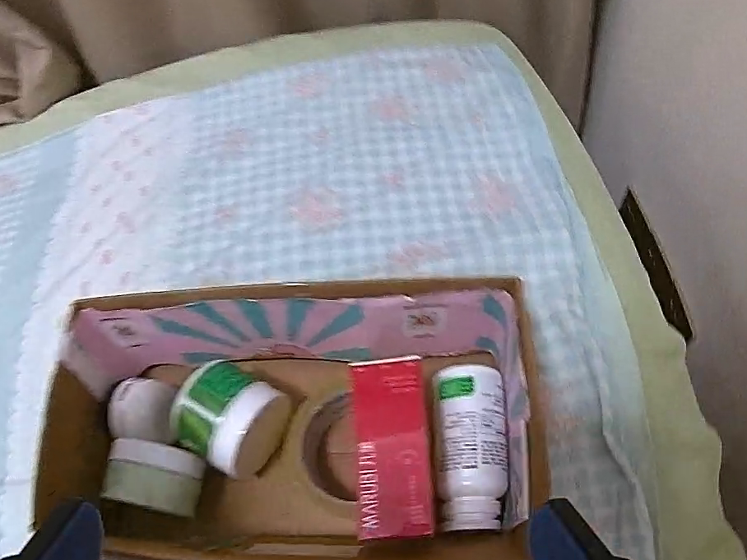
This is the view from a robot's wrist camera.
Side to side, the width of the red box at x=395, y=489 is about 39 mm.
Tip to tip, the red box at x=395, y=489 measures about 100 mm.
